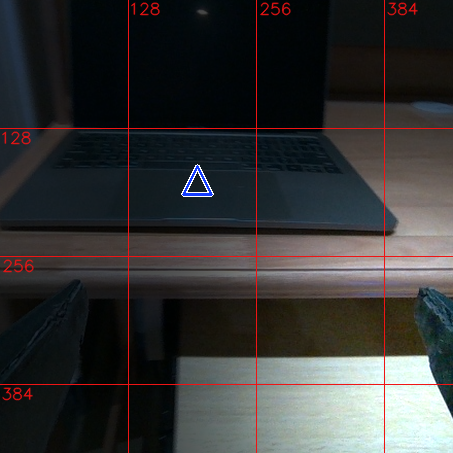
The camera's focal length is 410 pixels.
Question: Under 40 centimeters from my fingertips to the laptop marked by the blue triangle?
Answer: yes

